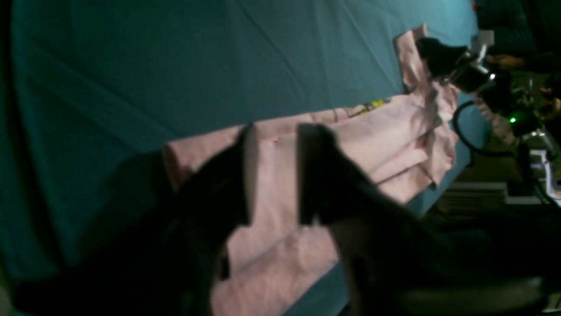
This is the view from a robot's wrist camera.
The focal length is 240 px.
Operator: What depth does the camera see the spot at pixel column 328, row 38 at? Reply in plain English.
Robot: The spot at pixel column 328, row 38 sits 30.9 cm from the camera.
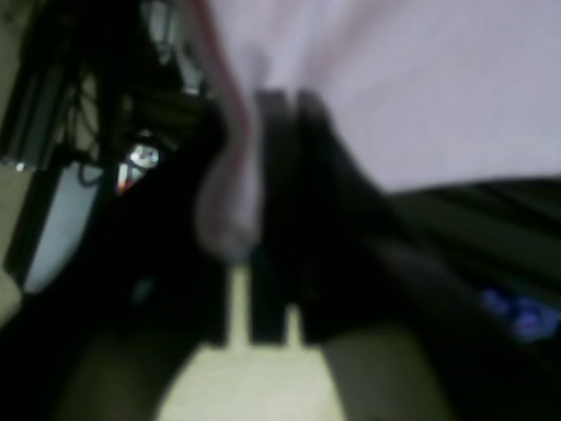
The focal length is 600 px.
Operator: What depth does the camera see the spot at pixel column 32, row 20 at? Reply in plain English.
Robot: The spot at pixel column 32, row 20 sits 80.7 cm from the camera.
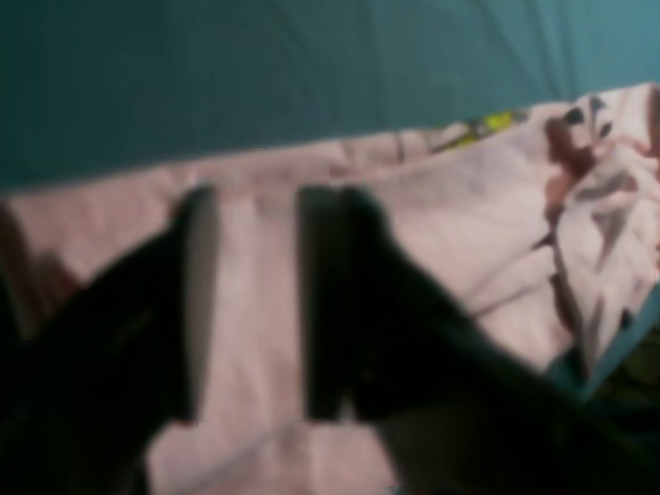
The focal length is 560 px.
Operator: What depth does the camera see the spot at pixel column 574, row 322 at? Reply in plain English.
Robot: The spot at pixel column 574, row 322 sits 46.0 cm from the camera.
